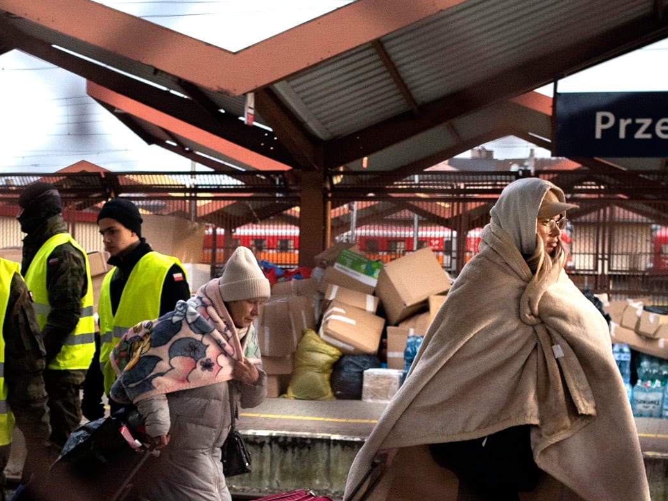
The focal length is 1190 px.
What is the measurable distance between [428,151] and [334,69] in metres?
4.93

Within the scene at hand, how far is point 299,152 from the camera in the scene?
1117 cm

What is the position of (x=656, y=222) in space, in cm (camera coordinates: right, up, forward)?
(310, 25, 1174)

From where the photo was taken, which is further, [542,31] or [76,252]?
[542,31]

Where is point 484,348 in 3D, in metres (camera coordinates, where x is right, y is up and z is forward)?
(0.45, -0.30, 3.62)

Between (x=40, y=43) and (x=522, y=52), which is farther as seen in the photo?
(x=522, y=52)

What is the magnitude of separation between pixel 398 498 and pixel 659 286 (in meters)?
8.31

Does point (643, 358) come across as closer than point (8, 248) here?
Yes

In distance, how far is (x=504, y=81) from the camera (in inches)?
428

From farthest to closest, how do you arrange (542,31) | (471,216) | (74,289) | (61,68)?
(471,216) → (542,31) → (74,289) → (61,68)

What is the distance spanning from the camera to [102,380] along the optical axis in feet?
17.6

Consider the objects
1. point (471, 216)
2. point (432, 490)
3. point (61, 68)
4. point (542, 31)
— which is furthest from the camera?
point (471, 216)

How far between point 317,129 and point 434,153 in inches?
146

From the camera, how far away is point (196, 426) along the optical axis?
4.33 metres

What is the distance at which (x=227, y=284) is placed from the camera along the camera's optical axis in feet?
14.1

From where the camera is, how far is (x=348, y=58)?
10.0 meters

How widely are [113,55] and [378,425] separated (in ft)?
20.8

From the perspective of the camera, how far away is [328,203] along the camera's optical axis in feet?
38.2

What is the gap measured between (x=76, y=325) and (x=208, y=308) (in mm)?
742

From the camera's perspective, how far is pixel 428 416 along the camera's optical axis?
3.63 meters

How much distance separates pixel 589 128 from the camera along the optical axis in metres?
10.8

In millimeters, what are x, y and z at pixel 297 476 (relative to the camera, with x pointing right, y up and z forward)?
(-233, -1435, 7462)

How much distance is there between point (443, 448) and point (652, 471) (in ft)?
11.9
